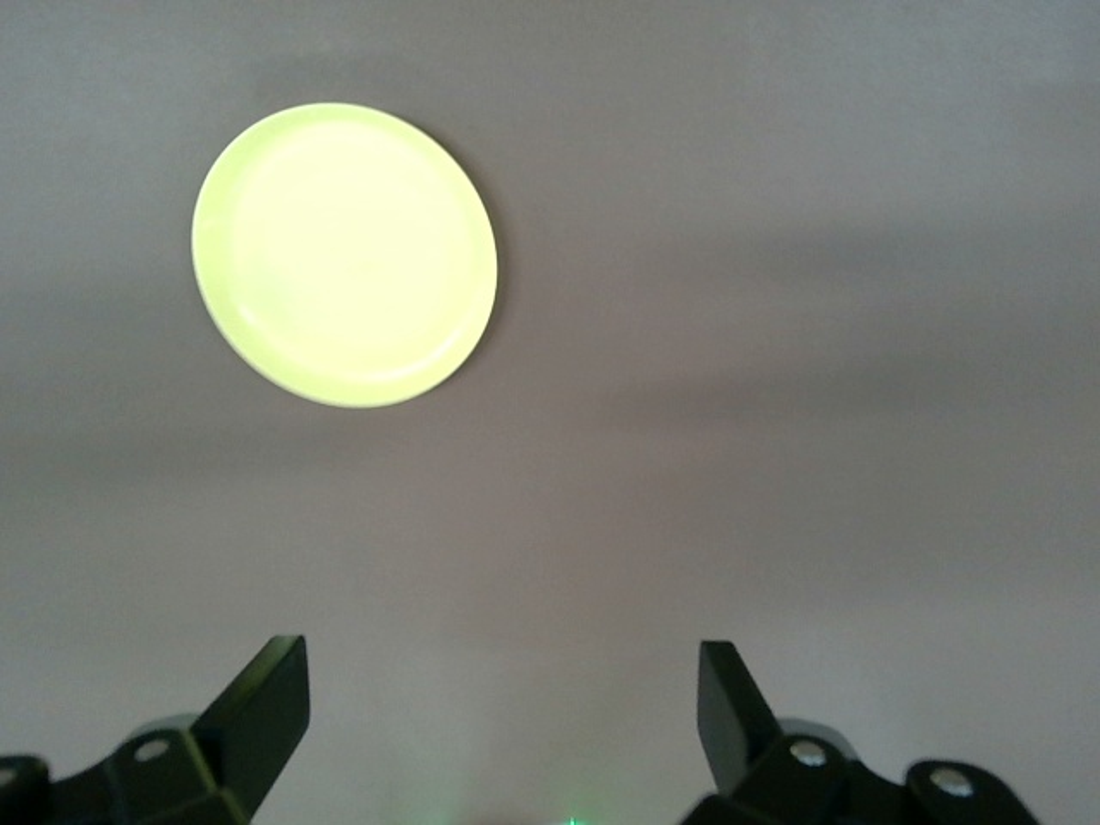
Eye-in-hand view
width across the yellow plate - 187 millimetres
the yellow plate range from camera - 421 millimetres
